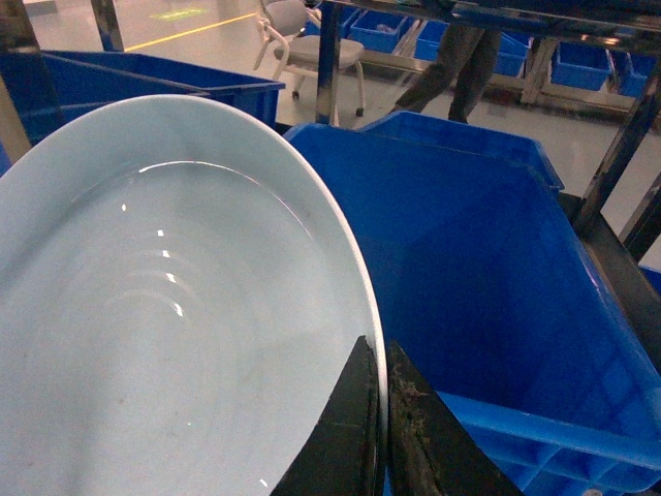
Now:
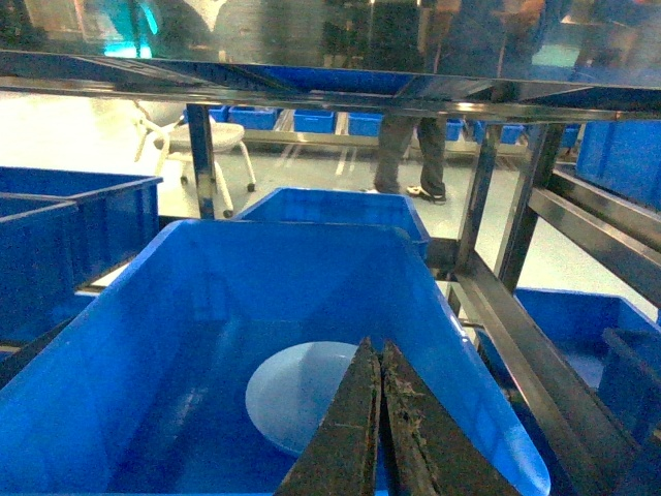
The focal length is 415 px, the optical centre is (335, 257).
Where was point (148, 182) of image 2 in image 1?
[271, 86]
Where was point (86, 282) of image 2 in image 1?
hidden
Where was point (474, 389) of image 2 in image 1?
[609, 339]
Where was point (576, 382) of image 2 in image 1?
out of view
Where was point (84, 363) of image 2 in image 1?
hidden
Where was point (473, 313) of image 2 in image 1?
hidden
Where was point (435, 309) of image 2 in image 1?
[568, 254]
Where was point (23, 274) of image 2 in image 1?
hidden
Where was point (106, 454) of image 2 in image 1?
hidden
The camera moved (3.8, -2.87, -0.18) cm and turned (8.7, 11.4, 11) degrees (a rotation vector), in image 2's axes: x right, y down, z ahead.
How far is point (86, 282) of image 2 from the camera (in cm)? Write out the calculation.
In image 1: hidden, so can't triangulate
Estimated depth ≈ 80.8 cm
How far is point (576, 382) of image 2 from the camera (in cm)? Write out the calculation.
In image 1: out of view, so can't triangulate
Estimated depth ≈ 54.2 cm
